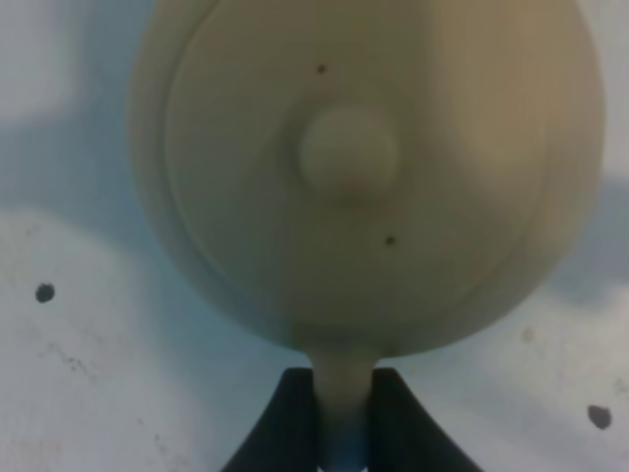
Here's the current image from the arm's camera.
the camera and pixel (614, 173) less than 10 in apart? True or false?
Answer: True
